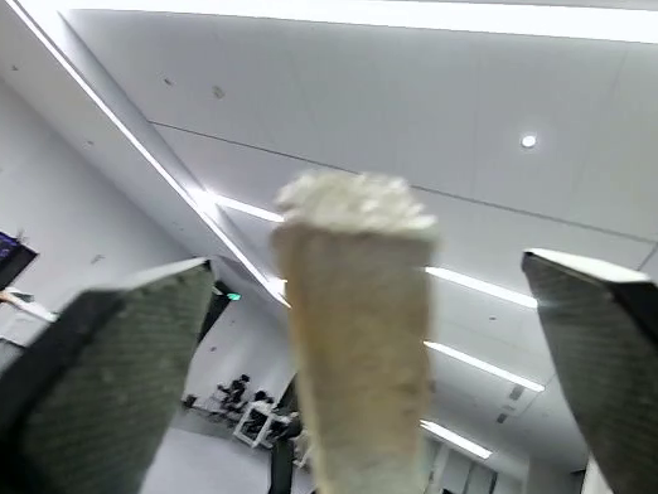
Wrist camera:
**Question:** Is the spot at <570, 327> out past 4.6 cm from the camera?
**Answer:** yep

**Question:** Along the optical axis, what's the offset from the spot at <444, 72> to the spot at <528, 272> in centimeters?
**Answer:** -166.6 cm

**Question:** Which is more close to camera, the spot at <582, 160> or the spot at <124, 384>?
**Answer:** the spot at <124, 384>

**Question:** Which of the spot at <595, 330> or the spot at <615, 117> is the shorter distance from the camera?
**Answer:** the spot at <595, 330>

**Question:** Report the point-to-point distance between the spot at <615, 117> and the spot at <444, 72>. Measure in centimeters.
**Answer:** 74.0 cm

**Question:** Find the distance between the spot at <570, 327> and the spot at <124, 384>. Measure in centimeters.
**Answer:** 8.2 cm

